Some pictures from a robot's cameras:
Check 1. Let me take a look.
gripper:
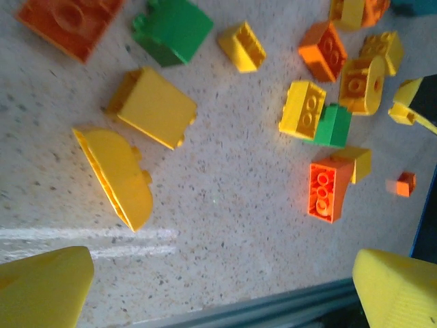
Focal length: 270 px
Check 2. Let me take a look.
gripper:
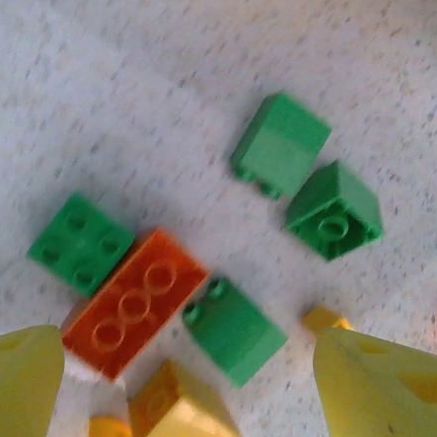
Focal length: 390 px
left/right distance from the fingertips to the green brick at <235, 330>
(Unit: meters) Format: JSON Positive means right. {"right_m": 0.02}
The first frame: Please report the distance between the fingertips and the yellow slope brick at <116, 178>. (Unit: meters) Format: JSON {"answer_m": 0.08}
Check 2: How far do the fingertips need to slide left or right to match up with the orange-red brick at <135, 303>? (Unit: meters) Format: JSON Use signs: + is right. {"right_m": -0.02}
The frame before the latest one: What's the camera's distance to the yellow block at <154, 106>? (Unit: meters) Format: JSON {"answer_m": 0.15}
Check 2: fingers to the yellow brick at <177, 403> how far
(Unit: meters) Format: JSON {"answer_m": 0.08}
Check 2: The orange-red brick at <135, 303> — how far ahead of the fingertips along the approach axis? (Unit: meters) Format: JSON {"answer_m": 0.06}
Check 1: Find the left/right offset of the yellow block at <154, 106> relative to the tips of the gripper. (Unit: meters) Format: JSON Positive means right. {"right_m": -0.04}
